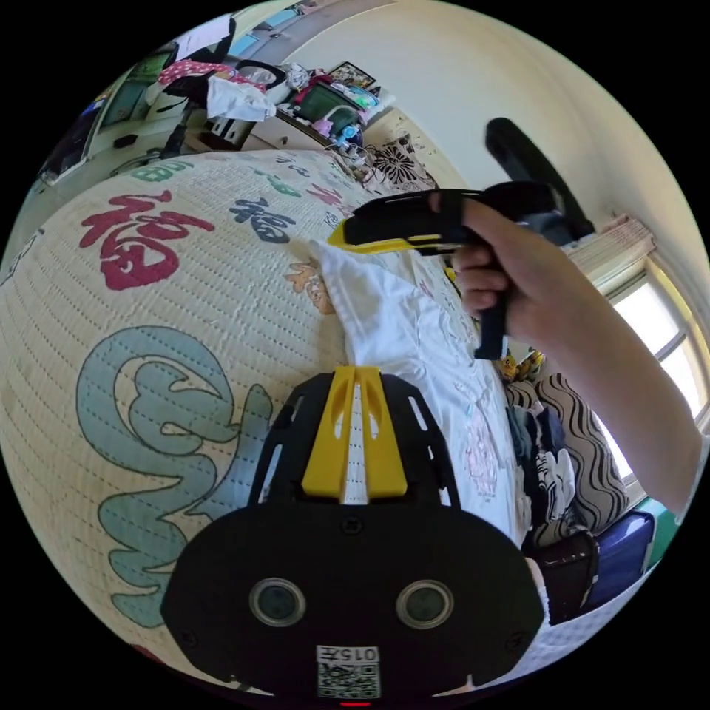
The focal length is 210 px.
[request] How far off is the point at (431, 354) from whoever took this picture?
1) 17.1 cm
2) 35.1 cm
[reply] 2
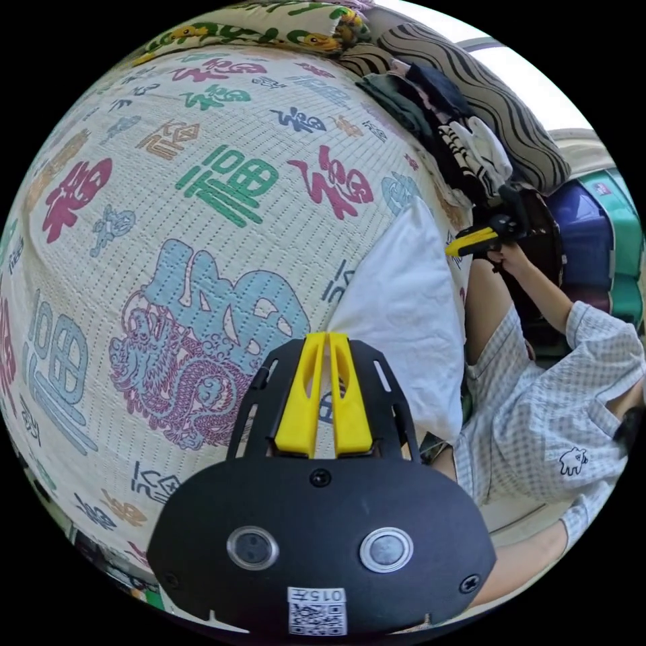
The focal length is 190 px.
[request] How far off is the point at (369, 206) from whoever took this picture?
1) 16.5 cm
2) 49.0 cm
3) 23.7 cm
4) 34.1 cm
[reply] 3
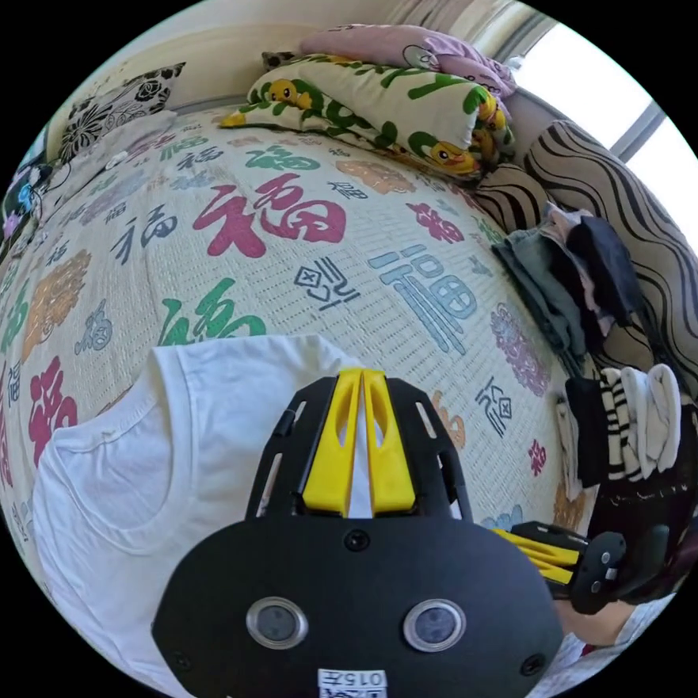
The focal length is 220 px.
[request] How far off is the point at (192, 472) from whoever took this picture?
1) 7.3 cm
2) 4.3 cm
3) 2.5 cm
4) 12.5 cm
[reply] 4
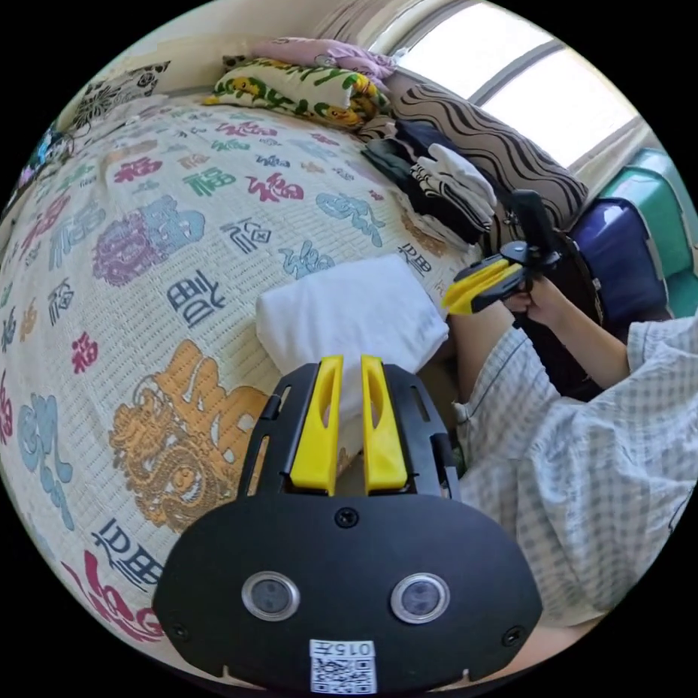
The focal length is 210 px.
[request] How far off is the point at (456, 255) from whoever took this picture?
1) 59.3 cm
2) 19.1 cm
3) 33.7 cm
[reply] 1
